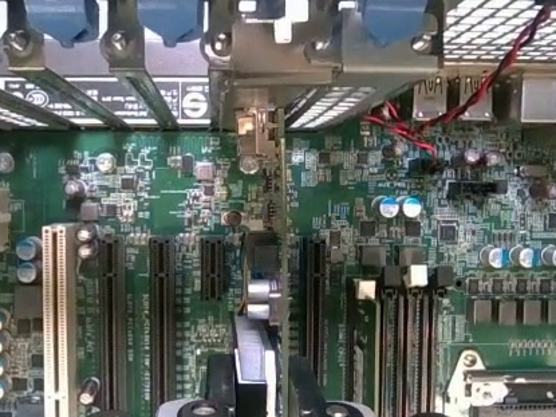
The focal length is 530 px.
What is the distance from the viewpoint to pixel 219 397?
0.119 metres

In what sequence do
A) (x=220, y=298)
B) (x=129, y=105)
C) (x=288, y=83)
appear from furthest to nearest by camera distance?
(x=220, y=298), (x=129, y=105), (x=288, y=83)

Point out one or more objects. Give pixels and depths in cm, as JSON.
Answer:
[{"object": "card", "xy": [259, 350], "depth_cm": 13.7}, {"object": "white label", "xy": [99, 98], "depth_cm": 14.4}]

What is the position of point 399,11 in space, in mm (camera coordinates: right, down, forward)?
(22, -35, 97)

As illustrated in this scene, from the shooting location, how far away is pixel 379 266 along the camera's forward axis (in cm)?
22.1

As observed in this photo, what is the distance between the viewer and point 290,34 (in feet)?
0.356

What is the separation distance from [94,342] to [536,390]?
0.608 feet

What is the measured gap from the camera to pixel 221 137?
21.4 cm

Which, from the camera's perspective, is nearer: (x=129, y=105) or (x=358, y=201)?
(x=129, y=105)

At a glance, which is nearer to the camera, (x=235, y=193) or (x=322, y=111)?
(x=322, y=111)

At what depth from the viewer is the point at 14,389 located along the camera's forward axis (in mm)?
204

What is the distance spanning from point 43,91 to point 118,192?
0.275 feet

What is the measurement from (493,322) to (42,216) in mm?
192

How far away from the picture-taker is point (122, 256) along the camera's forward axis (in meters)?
0.208

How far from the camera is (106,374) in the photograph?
0.208 m

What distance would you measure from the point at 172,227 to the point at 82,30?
0.125m

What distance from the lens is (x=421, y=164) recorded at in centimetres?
21.9

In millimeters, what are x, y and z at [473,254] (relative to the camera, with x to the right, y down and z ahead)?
(80, 19, 228)
